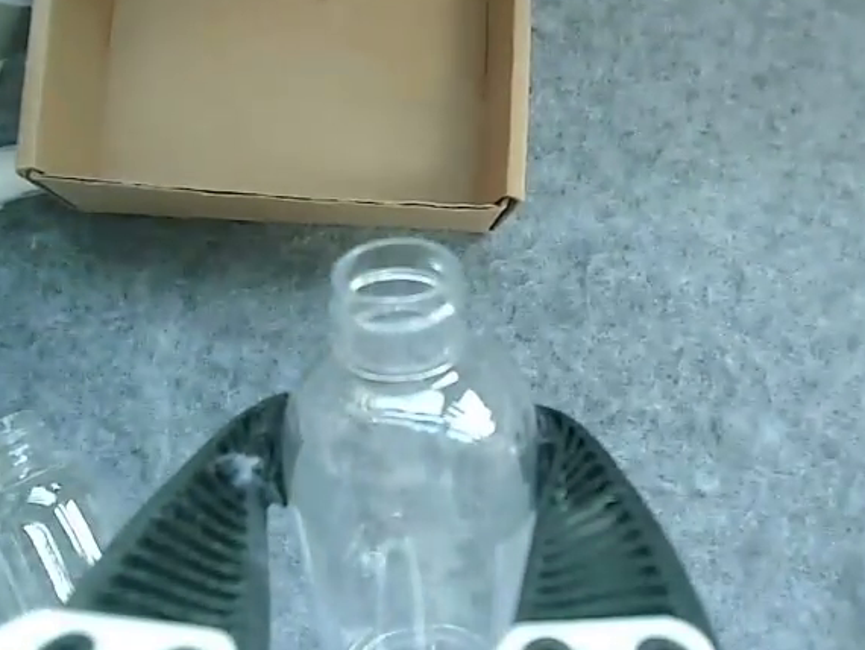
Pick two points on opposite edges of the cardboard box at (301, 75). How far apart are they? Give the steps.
Actual size ≈ 15.3 cm
Opposite edges: (27, 71), (528, 80)
Size in pixels = √((528 - 27)² + (80 - 71)²) = 501 px
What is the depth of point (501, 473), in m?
0.106
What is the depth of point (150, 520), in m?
0.090
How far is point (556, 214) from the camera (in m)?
0.252
